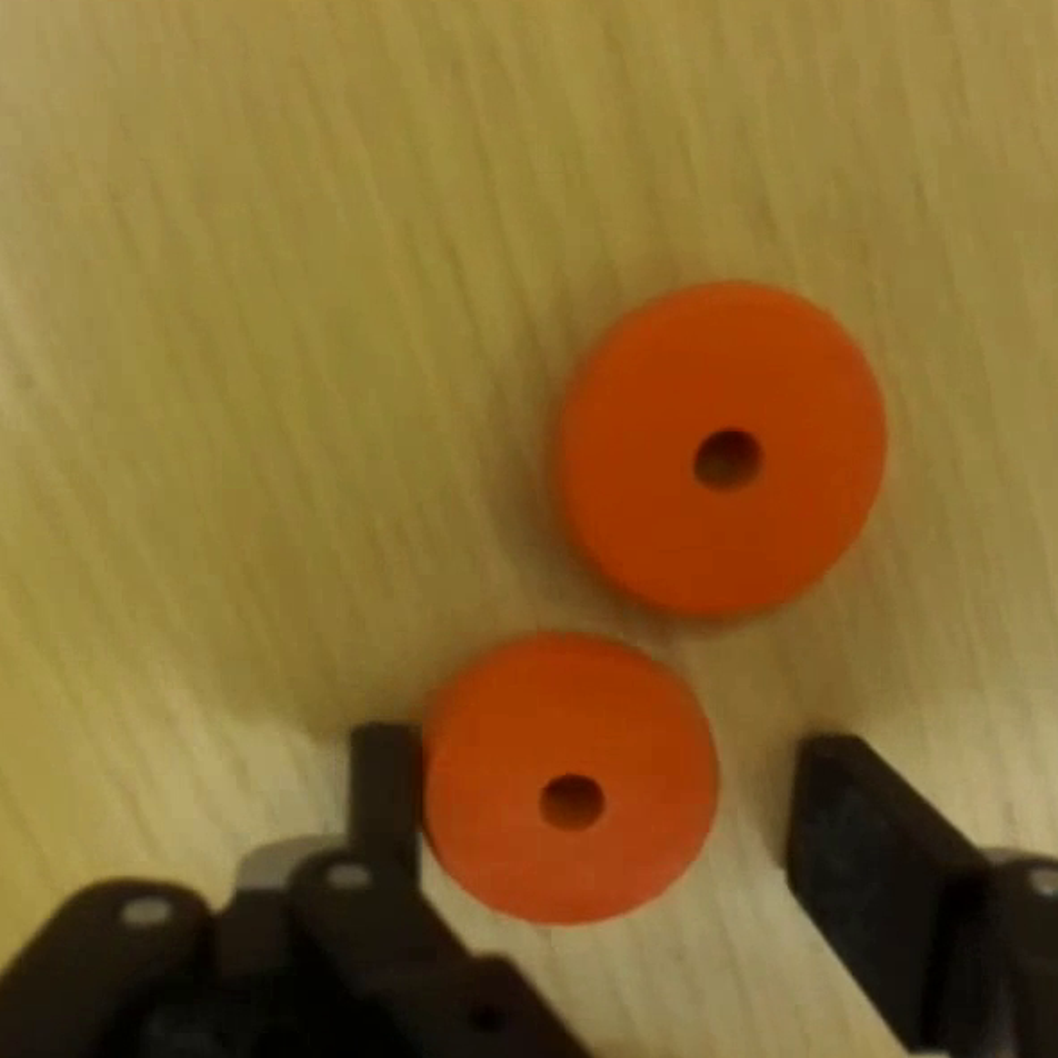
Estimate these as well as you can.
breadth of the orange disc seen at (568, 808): 1.3 inches
